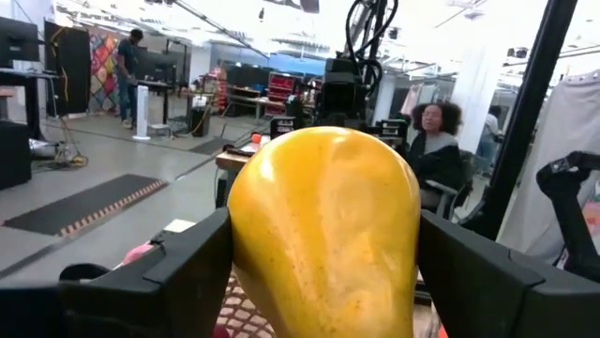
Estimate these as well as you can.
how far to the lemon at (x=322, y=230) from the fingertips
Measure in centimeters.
The straight-line distance between the gripper tips and the lemon at (x=322, y=230) is 2.5 centimeters.

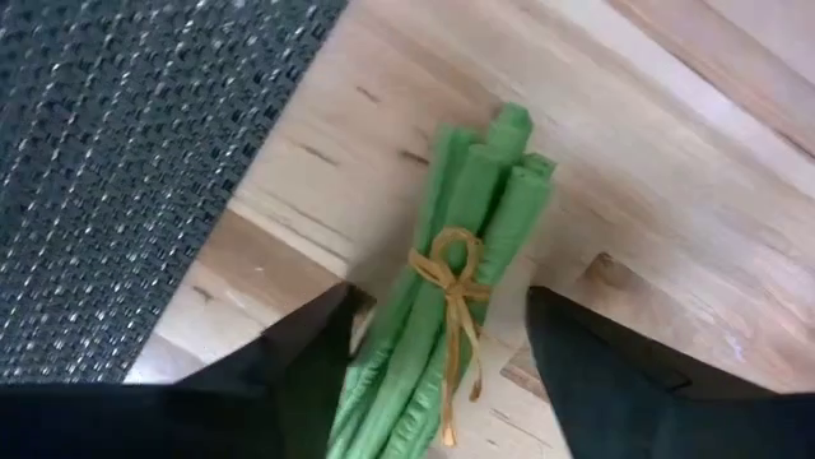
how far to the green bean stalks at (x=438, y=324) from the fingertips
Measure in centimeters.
The straight-line distance between the gripper tips and the green bean stalks at (x=438, y=324) is 1.0 centimeters.

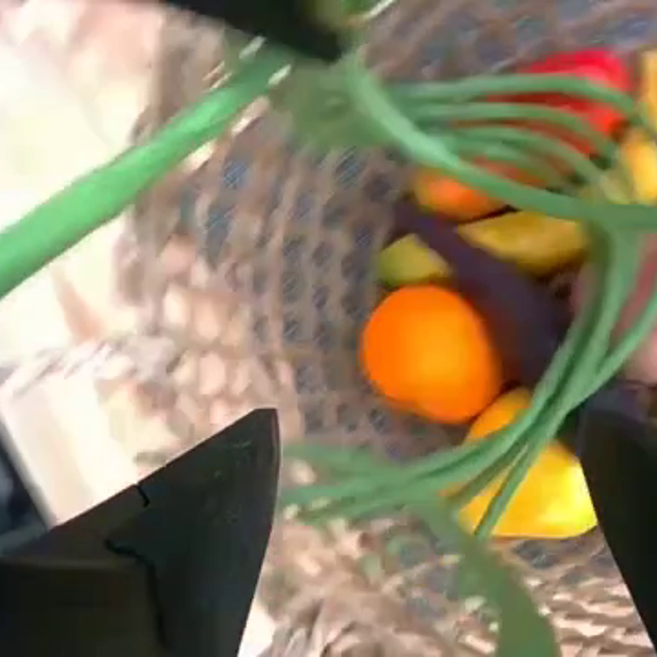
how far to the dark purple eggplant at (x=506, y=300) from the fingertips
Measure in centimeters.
The straight-line distance between the gripper tips and the dark purple eggplant at (x=506, y=300) is 18.2 centimeters.

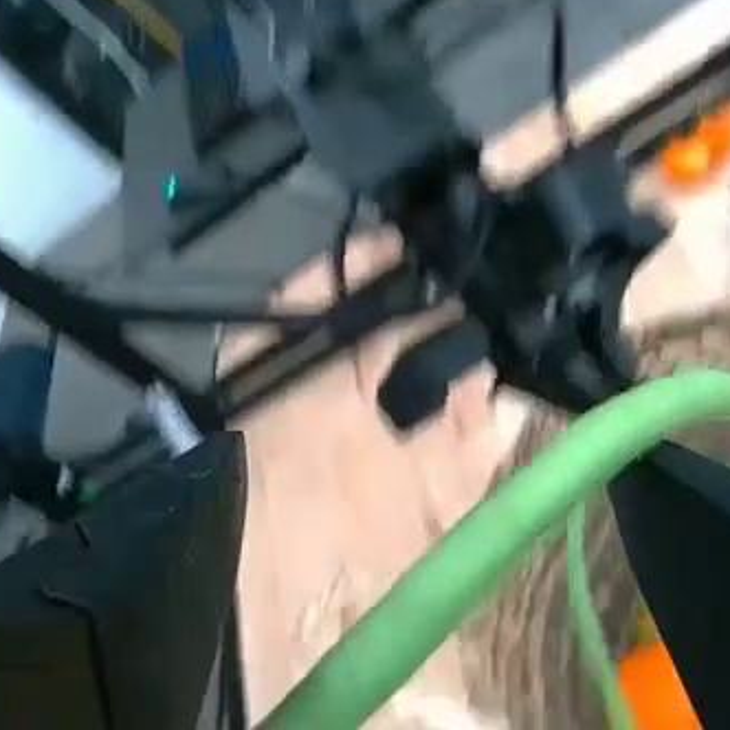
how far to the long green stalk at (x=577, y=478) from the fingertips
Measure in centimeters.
The straight-line distance between the gripper tips and the long green stalk at (x=577, y=478) is 2.9 centimeters.

